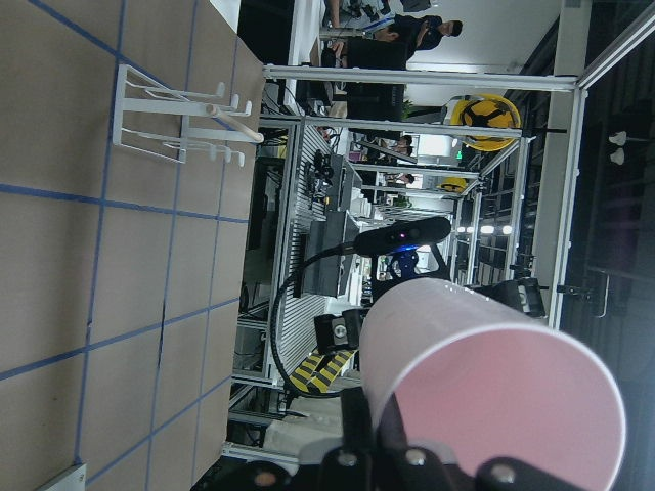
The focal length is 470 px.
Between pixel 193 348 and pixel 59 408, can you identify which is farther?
pixel 193 348

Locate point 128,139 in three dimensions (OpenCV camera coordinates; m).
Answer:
(-0.348, -0.186, 0.818)

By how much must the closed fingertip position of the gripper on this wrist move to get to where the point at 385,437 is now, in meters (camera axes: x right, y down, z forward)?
(0.002, -0.007, -0.034)

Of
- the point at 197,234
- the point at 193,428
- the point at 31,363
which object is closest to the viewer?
the point at 31,363

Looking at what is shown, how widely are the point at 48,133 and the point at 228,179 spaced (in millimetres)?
651

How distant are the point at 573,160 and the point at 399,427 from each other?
147.6 cm

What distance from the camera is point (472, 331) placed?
128 mm

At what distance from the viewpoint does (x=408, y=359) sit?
12.9cm

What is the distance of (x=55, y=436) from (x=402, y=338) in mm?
768

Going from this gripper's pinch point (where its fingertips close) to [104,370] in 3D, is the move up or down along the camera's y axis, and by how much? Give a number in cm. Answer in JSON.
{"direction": "down", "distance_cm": 15.8}

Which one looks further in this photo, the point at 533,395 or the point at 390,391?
the point at 533,395

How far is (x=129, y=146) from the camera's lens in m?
0.812

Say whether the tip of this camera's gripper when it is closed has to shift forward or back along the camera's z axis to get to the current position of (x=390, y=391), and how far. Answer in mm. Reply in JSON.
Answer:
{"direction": "back", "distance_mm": 31}

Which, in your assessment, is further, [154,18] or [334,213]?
[334,213]

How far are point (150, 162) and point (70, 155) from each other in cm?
21.6

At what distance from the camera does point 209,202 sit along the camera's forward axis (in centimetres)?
117.0

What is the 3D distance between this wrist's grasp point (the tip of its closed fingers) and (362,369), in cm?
1.6

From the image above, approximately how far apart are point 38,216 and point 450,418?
0.636 meters

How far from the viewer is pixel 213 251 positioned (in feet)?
4.047

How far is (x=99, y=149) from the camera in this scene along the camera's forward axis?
0.746m

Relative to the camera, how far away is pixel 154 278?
952mm

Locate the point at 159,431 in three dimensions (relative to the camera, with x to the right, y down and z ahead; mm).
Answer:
(-379, 407, 1049)

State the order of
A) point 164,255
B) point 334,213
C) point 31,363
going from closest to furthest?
point 31,363
point 164,255
point 334,213

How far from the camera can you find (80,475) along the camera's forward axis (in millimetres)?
773

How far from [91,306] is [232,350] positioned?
2.419 ft

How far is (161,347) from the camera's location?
1.012 metres

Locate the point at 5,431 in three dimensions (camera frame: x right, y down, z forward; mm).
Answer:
(-428, 242, 622)
